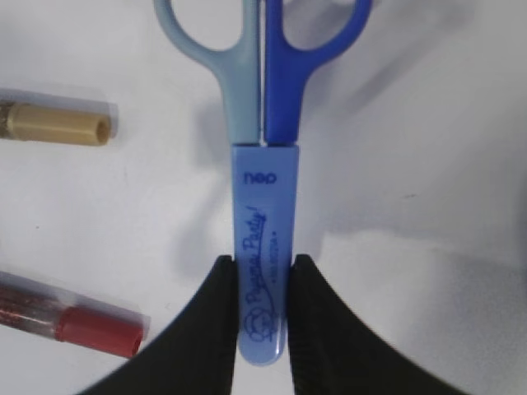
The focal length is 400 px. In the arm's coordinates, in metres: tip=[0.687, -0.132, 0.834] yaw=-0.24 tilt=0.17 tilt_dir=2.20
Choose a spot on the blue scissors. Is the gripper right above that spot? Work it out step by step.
Blue scissors: pixel (263, 164)
Going straight down, the gripper lands at: (261, 267)
Error right in the image ≈ 0.002 m
Error up in the image ≈ 0.034 m
Image right, in the arm's axes = (cos(yaw), sin(yaw)) = (cos(-0.24), sin(-0.24)) = (0.971, -0.238)
Image up, in the arm's axes = (-sin(yaw), cos(yaw)) = (0.238, 0.971)
Move = error right * image right + error up * image up = 0.002 * (0.971, -0.238) + 0.034 * (0.238, 0.971) = (0.010, 0.033) m
Target = tip + move = (0.687, -0.132) + (0.010, 0.033) = (0.697, -0.099) m
Distance to move = sqrt(0.010^2 + 0.033^2) = 0.034 m
Lined up (within 0.02 m)? 0.034 >= 0.02, so no
